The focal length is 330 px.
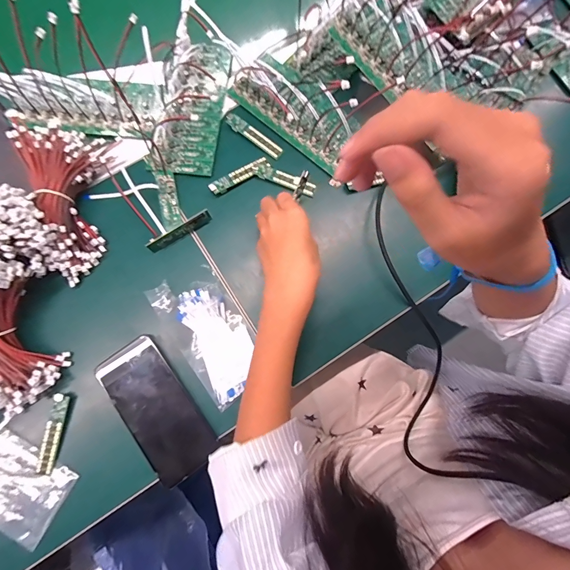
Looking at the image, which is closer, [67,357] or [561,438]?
[561,438]

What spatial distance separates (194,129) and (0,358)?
1.126ft

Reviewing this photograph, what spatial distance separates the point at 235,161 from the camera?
42.2 cm

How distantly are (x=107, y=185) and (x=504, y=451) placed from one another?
50.6cm

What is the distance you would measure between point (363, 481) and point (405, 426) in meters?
0.105

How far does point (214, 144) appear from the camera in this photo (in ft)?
1.389

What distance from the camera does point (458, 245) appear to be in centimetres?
15.8

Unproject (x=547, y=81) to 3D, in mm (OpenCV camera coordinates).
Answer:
(355, -275, 441)

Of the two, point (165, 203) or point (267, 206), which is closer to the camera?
point (267, 206)

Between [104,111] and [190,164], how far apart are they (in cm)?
13.8

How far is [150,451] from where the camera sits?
13.67 inches

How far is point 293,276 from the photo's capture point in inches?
12.28

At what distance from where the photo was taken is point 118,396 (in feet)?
1.177

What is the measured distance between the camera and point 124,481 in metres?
0.362

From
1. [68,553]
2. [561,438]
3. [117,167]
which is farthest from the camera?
[68,553]

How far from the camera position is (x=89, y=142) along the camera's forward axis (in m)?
0.397

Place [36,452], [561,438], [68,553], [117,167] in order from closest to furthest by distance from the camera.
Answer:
[561,438] < [36,452] < [117,167] < [68,553]

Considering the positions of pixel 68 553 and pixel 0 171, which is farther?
pixel 68 553

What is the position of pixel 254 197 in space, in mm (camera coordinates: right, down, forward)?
(-39, -111, 415)

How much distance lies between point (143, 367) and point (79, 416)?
0.295 ft

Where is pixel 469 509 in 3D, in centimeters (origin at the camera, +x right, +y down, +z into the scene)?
(14.4, 17.5, 25.5)

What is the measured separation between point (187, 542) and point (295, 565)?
0.503 metres

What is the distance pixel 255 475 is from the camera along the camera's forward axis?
0.286 meters
